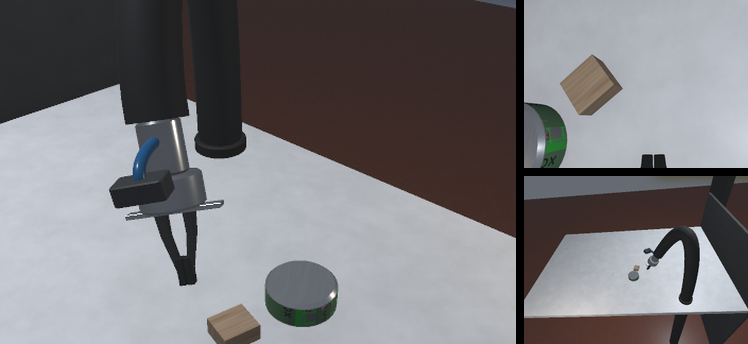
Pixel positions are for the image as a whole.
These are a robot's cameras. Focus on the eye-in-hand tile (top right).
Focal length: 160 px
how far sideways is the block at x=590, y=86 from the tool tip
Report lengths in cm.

6.0 cm left

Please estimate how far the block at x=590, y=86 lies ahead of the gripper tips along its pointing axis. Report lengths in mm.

27 mm

